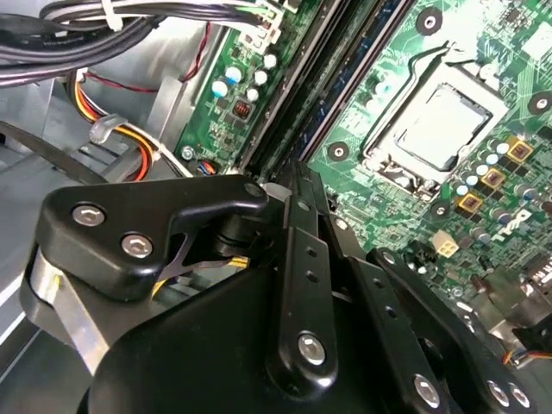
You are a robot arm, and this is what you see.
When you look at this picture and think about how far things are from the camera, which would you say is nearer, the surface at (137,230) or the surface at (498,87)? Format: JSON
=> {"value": "surface at (137,230)"}
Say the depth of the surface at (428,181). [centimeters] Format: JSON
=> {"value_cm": 19.5}
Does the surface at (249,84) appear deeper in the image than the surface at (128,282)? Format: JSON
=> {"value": true}
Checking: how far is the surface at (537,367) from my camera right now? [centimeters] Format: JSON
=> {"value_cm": 20.5}
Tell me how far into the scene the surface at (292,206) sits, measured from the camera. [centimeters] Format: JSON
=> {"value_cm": 11.8}
